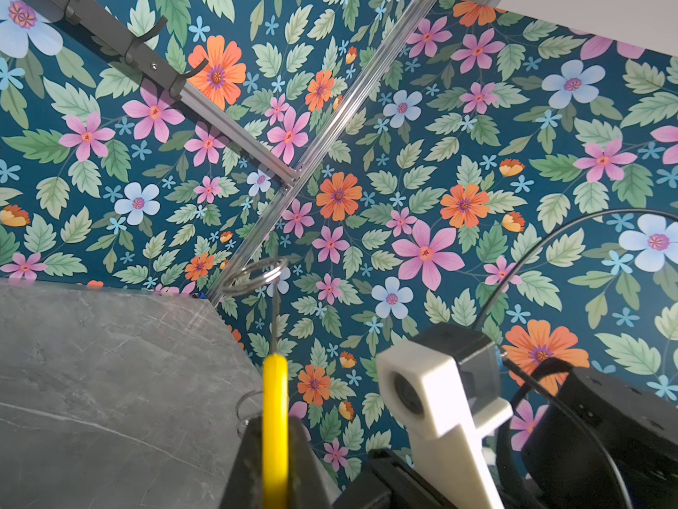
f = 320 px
- distant one of the spot at pixel (399, 493), the spot at pixel (74, 246): the spot at pixel (74, 246)
- dist the spot at pixel (389, 117) to the spot at pixel (472, 301): 44.6 cm
- the spot at pixel (472, 301) depth value: 69.5 cm
- distance from camera to the spot at pixel (577, 353): 63.1 cm
- farther from camera (the spot at pixel (65, 3) vs the spot at pixel (408, 36)): the spot at pixel (408, 36)
- the spot at pixel (389, 117) depth estimate: 81.9 cm
- d(the spot at pixel (399, 493), the spot at pixel (408, 36)): 91.6 cm
